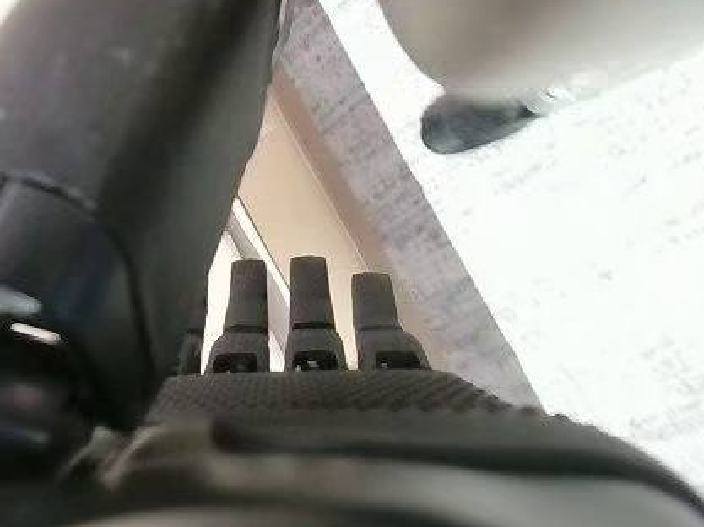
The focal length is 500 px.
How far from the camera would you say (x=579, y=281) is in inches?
28.18

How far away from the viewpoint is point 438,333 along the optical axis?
76.3cm

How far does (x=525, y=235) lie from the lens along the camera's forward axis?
0.710 meters

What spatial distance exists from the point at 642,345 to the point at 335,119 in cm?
47.4

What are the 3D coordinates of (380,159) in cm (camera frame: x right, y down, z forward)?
(3.6, -14.2, 71.3)

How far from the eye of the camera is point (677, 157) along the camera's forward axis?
0.665 metres

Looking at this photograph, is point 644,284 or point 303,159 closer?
point 303,159

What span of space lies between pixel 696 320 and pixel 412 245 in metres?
0.329

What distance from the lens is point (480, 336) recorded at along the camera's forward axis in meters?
0.755

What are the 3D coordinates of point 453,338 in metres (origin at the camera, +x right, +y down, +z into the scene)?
(0.134, 0.103, 0.760)

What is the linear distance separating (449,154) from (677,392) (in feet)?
1.308

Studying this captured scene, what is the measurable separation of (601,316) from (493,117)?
283mm

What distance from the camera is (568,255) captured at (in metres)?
0.711

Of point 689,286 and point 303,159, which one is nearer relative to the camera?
point 303,159

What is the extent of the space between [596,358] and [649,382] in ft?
0.203

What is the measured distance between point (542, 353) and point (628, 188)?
0.753 ft

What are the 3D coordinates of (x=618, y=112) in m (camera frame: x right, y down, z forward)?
(0.291, -0.172, 0.651)

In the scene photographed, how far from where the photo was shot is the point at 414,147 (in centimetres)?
70.6

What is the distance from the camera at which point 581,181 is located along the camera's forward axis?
0.682 meters

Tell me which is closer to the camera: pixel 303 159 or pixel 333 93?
pixel 303 159

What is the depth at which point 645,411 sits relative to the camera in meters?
0.742
